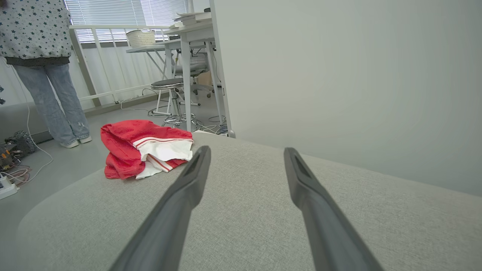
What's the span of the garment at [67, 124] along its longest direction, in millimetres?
653 mm.
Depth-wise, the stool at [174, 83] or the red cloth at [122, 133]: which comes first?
The red cloth.
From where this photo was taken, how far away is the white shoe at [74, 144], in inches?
65.1 in.
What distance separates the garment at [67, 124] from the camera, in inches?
62.9 in.
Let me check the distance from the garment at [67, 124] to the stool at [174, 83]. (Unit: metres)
1.072 m.
